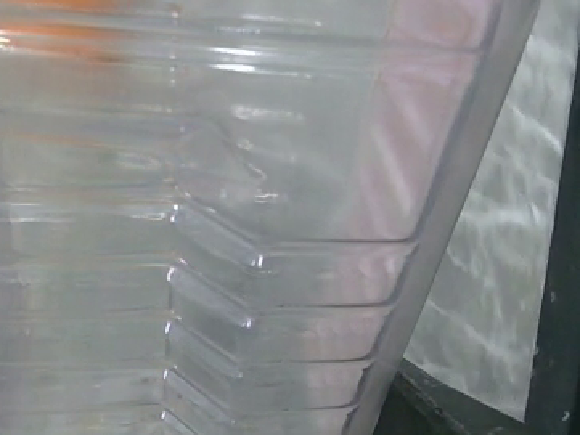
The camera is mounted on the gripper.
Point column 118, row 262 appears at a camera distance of 85mm.
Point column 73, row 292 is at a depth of 86mm.
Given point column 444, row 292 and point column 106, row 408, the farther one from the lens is point column 444, row 292.
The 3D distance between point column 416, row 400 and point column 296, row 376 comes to 21mm.
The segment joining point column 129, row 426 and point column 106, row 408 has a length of 5mm.
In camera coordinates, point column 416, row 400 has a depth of 105mm.
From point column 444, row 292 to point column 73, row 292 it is 236mm.
